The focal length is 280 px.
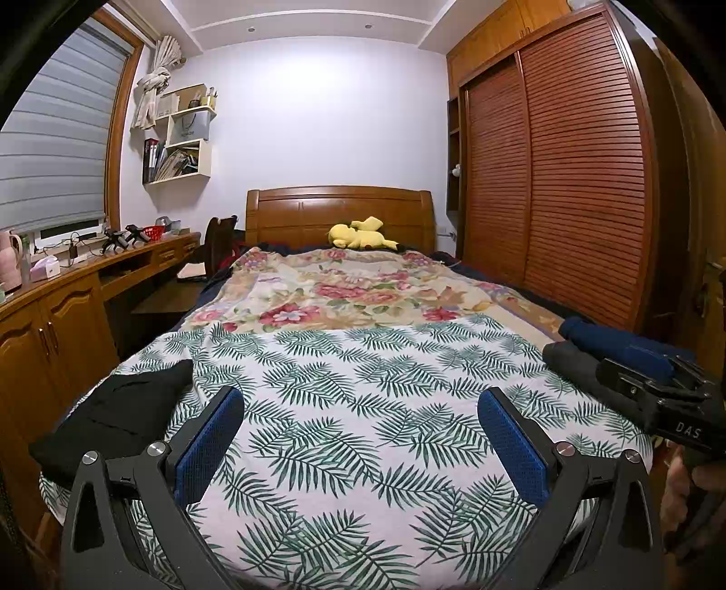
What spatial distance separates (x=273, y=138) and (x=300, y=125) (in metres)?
0.22

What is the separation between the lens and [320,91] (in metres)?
1.71

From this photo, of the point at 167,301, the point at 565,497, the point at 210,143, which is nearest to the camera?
the point at 565,497

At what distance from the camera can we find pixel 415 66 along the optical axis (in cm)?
167.8

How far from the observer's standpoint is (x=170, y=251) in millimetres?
1445

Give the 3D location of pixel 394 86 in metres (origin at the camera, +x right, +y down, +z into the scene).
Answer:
(0.217, -1.713, 1.726)

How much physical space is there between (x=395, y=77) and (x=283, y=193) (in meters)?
1.31

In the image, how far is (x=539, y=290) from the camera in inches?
44.52

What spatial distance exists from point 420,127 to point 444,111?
27.7cm

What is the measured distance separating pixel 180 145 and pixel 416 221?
72.90 inches

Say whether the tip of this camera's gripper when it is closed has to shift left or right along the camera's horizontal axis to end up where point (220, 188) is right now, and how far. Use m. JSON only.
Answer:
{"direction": "left", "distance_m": 1.106}

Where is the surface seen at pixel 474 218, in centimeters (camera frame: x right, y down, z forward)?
(66.0, -53.5, 159.3)

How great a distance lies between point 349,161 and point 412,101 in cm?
72.3

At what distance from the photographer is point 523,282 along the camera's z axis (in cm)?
123.7

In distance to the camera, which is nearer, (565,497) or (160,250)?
(565,497)

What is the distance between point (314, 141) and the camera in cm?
182.0

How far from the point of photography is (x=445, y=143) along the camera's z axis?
1.86 m

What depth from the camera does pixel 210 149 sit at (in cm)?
166.6

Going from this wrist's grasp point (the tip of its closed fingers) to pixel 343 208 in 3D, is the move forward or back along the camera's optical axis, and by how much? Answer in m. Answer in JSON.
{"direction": "forward", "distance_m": 1.817}

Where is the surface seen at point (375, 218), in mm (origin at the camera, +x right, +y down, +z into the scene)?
(66, -631, 1976)

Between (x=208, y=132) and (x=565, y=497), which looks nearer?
(x=565, y=497)

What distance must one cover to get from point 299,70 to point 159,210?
5.162ft

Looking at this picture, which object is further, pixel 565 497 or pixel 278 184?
pixel 278 184

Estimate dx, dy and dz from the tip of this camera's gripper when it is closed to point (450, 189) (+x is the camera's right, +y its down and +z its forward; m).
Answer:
(0.638, -0.911, 1.825)

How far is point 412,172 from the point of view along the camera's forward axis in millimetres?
1927

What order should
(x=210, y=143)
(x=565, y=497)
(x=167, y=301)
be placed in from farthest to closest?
1. (x=210, y=143)
2. (x=167, y=301)
3. (x=565, y=497)

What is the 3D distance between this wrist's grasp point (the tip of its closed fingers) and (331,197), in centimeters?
199.0
